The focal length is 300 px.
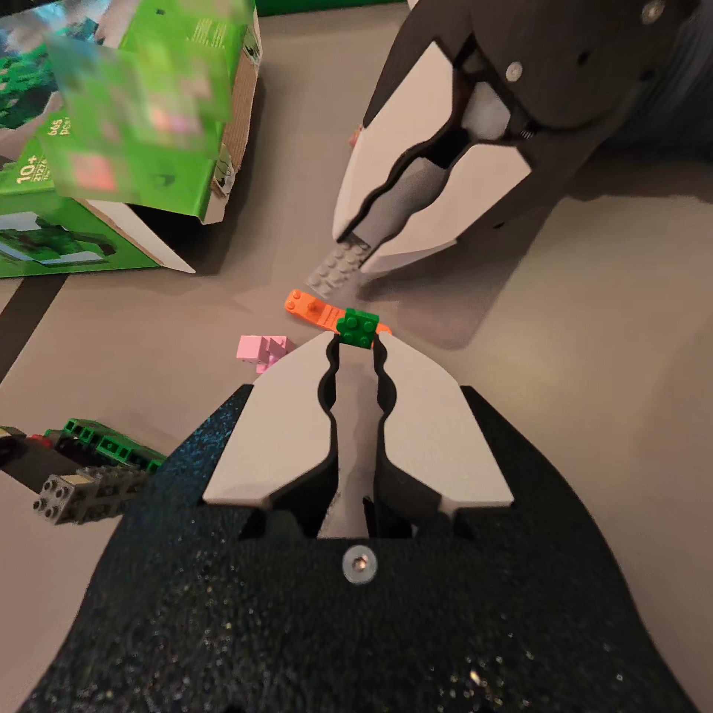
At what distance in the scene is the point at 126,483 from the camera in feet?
0.500

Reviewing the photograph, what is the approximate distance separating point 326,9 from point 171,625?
47.5 cm

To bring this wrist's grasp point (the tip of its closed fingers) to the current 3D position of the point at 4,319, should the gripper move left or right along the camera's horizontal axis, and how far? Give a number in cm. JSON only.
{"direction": "left", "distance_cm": 30.0}

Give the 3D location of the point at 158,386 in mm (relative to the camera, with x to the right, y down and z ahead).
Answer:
(-137, 21, 206)

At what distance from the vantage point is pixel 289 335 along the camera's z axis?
0.200 meters

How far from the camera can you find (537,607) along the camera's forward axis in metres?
0.045

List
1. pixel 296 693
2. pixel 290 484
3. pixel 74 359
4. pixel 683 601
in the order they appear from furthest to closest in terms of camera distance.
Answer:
pixel 74 359 → pixel 683 601 → pixel 290 484 → pixel 296 693

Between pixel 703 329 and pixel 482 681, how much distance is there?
20.8 centimetres

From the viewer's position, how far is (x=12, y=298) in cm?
26.1

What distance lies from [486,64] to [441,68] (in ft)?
0.059

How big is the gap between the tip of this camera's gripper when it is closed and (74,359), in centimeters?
23.0

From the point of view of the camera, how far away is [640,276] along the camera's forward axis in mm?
169

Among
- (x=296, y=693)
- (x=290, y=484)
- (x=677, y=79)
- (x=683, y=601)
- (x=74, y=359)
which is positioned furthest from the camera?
(x=74, y=359)

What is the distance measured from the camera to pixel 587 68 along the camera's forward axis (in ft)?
0.367

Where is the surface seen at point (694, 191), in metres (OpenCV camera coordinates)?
(0.201, -0.098, 0.178)

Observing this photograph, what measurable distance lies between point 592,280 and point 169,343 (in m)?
0.277

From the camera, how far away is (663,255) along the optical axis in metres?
0.170

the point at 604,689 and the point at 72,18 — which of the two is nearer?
the point at 604,689

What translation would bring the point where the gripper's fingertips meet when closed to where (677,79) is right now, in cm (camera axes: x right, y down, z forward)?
(15.6, -12.5, 0.1)

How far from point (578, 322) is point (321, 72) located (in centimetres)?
31.2

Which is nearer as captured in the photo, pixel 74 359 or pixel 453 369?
pixel 453 369

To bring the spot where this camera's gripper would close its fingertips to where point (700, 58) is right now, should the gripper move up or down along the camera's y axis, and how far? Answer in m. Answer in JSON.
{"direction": "up", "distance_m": 0.128}

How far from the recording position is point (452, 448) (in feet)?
0.244

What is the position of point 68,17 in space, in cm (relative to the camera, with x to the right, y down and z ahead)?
(-22.5, -26.6, 23.4)

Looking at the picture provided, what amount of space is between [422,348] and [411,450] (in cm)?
11.3

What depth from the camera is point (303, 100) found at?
10.63 inches

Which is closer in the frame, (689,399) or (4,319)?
(689,399)
